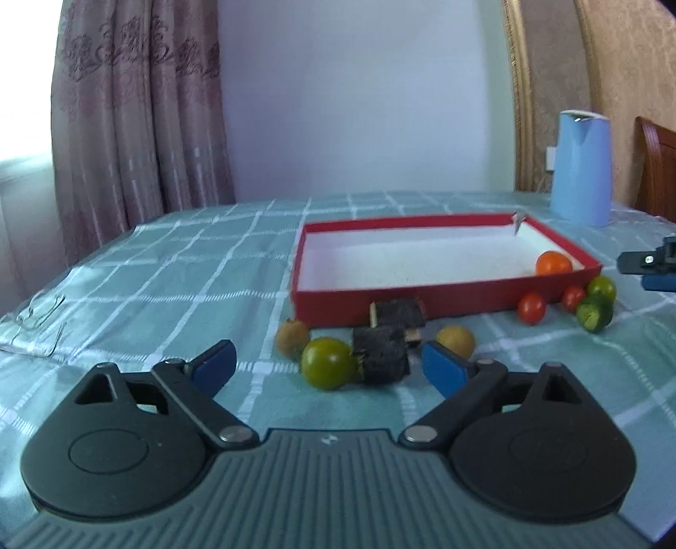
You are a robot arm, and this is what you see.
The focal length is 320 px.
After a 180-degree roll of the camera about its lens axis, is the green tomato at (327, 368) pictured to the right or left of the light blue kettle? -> Right
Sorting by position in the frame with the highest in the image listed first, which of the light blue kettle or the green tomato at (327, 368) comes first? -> The light blue kettle
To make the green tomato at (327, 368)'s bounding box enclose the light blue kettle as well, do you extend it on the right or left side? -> Right
